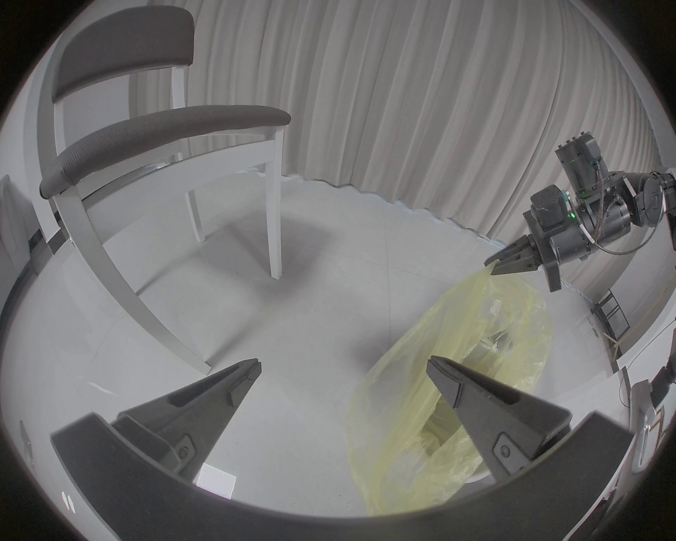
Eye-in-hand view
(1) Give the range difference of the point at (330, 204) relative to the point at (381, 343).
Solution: 0.522 metres behind.
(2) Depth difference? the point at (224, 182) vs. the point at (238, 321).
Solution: About 0.565 metres further away.
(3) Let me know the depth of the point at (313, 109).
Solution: About 0.838 metres from the camera.
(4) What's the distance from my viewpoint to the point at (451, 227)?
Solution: It's 1.150 metres away.
